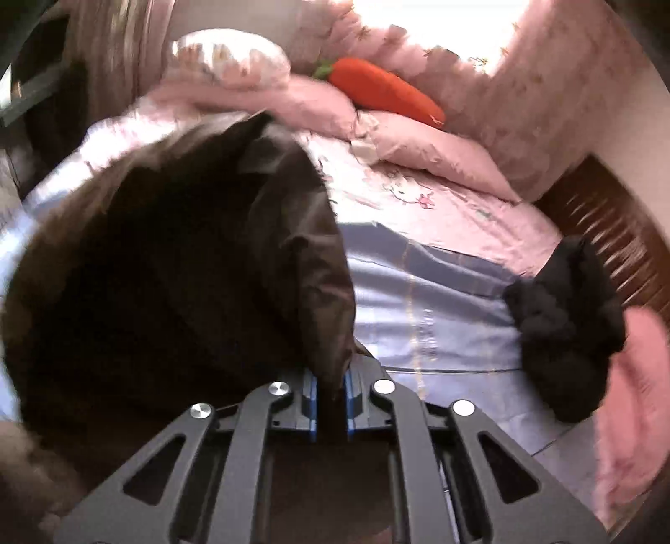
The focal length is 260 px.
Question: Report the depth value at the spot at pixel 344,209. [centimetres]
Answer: Looks like 43.6 centimetres.

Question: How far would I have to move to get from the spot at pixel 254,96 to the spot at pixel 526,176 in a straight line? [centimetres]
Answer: I'd say 133.1 centimetres.

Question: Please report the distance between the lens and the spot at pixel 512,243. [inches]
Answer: Close to 24.7 inches.

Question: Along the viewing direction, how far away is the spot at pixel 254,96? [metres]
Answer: Looks like 0.607 metres.

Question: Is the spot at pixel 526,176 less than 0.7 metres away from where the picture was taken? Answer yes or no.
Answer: no

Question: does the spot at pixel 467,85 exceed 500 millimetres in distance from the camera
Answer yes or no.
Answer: yes

